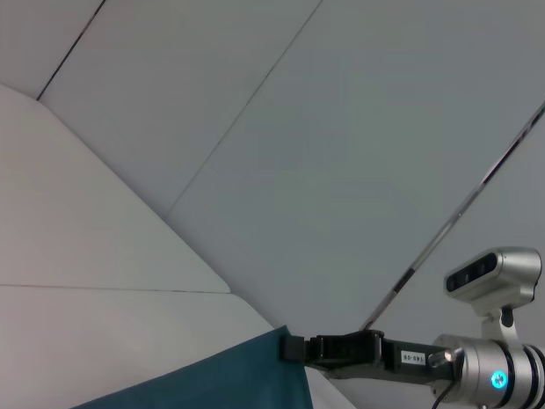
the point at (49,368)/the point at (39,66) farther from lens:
The point at (39,66).
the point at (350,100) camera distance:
82.9 cm.
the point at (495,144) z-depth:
74.2 cm.
